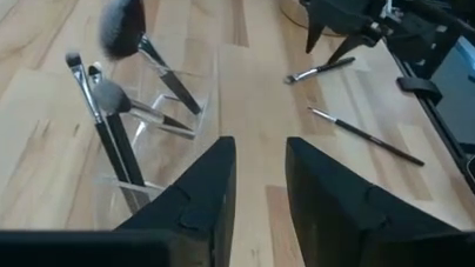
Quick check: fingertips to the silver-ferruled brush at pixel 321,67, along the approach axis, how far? That'd be 41.3 cm.
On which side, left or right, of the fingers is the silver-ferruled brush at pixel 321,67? The answer is right.
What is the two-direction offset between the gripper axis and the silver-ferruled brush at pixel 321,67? Move 11.8 cm right and 9.7 cm down.
